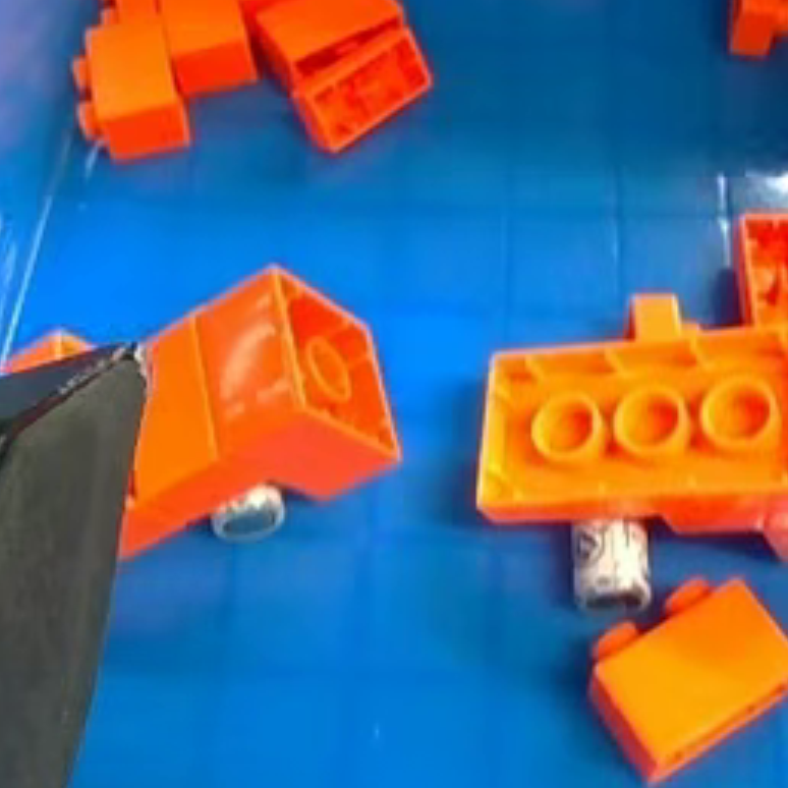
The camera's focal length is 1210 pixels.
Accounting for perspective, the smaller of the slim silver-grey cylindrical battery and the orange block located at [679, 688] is the slim silver-grey cylindrical battery.
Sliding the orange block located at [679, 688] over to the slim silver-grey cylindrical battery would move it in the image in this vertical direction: up.
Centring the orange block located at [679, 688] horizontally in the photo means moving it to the left.
